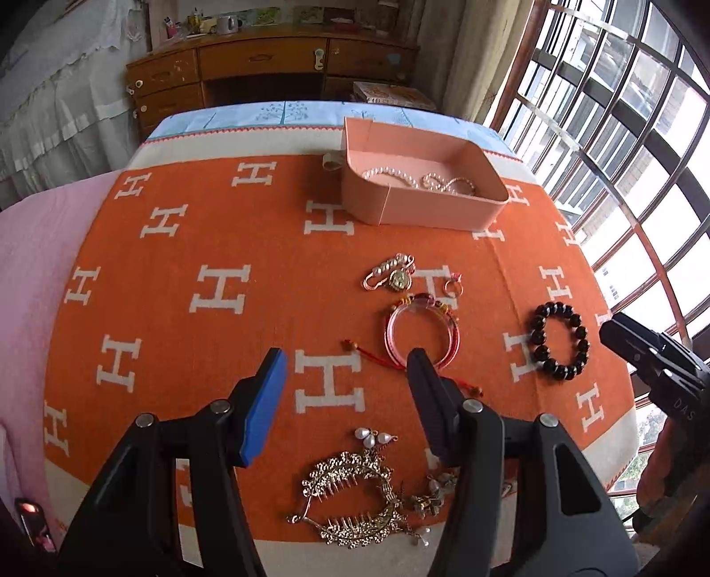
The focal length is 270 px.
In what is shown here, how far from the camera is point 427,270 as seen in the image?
241 millimetres

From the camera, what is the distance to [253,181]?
0.28 meters

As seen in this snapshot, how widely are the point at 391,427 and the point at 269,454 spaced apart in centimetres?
8.5

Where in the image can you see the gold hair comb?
[351, 502]

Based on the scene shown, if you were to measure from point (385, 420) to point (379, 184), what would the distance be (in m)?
0.18

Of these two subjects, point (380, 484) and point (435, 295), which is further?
point (435, 295)

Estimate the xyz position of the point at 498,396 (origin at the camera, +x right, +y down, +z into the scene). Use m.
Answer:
(0.123, 0.095, 0.184)

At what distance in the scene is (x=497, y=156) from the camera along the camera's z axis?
402 millimetres

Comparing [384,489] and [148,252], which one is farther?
[148,252]

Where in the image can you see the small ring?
(453, 286)

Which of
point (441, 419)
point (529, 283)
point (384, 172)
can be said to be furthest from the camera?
point (384, 172)

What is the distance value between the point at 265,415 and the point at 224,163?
1.018 feet

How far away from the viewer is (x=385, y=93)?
76.8 cm

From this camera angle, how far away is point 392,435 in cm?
16.4

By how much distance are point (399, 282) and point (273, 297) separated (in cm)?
10.4

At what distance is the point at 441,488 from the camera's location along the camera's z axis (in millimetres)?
144

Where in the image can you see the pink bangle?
[420, 333]

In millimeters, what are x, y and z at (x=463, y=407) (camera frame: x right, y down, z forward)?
(37, 41, 75)

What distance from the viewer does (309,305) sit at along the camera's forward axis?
0.689 feet

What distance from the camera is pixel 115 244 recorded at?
0.21 metres
